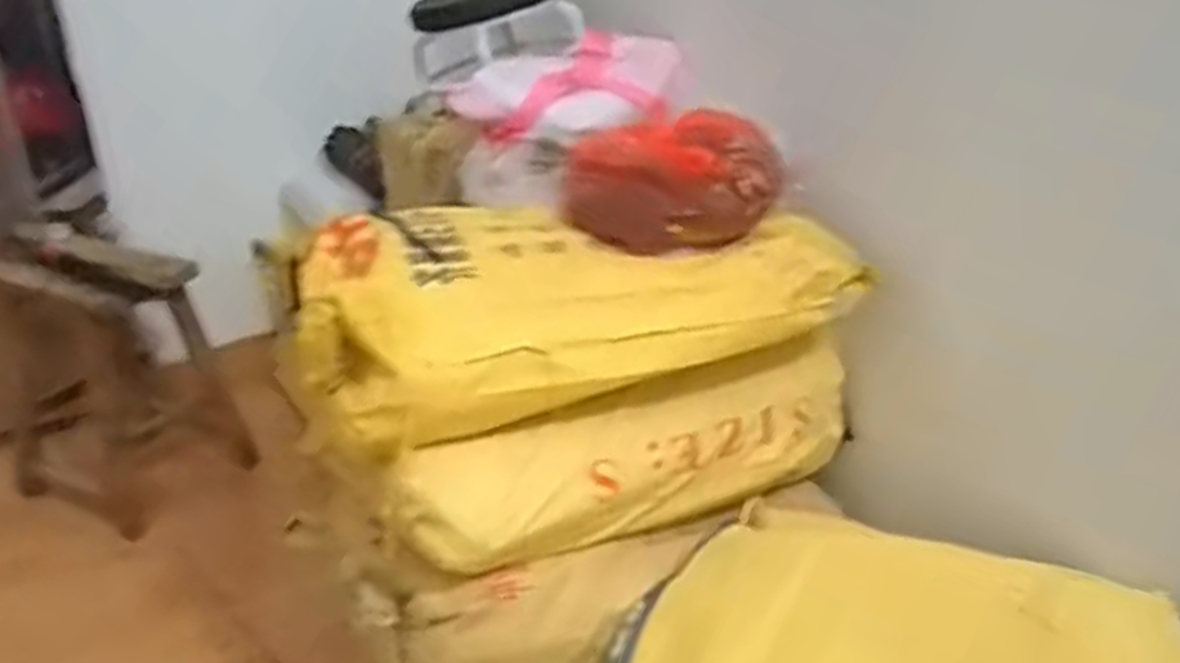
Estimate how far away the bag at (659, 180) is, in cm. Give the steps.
Edge pixels: (563, 210), (783, 159)
Physical size ≈ 26.2 cm
Size in pixels = √((783 − 563)² + (210 − 159)²) = 226 px
Focal length ≈ 970 px
Depth = focal length × physical size / size in pixels = 970 × 26.2 / 226 = 112.5 cm
